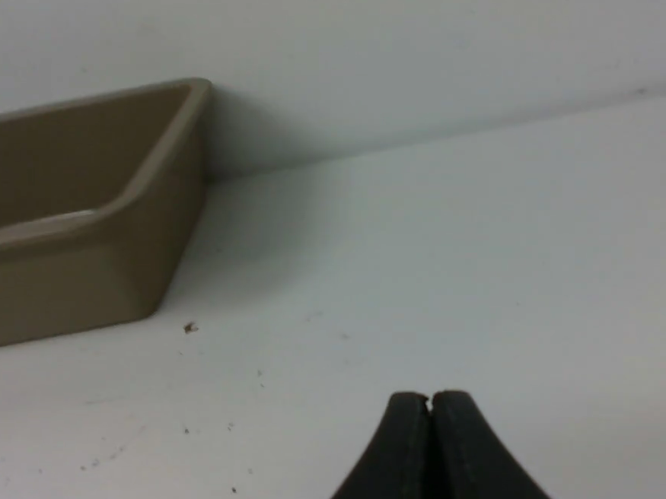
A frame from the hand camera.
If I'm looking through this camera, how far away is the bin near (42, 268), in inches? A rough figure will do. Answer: 16
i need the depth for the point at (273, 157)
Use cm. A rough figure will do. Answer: 60
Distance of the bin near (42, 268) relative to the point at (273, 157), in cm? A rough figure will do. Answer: 24
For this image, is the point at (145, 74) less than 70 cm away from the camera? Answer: yes
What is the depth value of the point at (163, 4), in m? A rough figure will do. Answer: 0.53
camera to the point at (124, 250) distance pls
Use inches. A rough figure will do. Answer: 16
